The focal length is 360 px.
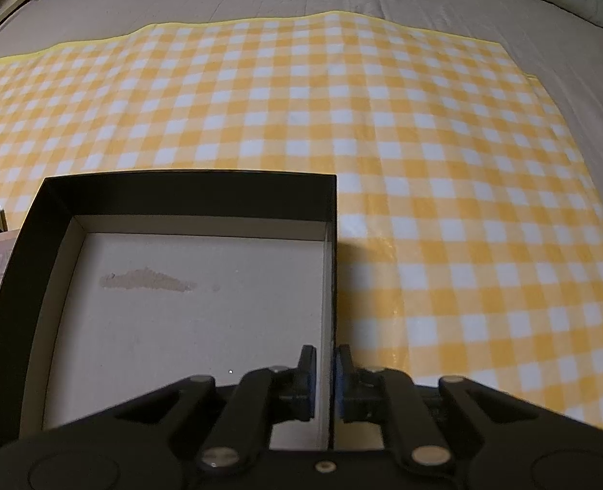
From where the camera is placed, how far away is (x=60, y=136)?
320 millimetres

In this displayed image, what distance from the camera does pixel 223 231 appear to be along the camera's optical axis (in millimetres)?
243

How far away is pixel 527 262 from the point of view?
244 mm

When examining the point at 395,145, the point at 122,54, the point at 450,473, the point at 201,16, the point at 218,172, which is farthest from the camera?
the point at 201,16

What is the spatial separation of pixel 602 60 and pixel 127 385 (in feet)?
2.921

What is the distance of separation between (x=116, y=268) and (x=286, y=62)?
273 mm

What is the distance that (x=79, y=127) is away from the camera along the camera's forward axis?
32.5cm

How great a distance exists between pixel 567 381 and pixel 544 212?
153 millimetres

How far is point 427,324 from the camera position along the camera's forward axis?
0.220m

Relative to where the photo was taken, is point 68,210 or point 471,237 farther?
point 471,237

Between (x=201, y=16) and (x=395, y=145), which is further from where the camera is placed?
(x=201, y=16)

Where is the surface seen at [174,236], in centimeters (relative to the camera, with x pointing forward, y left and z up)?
(25.0, 9.2, 0.7)

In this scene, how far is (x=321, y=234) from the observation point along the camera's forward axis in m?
0.239

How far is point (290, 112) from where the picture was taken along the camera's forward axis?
318 mm

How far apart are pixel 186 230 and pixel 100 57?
1.162 ft

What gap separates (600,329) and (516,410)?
0.805 feet

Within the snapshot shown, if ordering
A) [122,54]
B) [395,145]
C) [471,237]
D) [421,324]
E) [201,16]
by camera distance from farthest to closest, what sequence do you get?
[201,16]
[122,54]
[395,145]
[471,237]
[421,324]

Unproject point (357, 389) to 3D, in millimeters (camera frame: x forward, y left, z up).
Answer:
(92, -15, -39)

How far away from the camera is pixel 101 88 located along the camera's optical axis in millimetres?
356

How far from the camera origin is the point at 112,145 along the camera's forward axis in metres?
0.309

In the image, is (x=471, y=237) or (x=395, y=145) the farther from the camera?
(x=395, y=145)

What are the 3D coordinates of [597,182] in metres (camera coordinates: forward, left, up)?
(0.294, -0.325, 0.076)
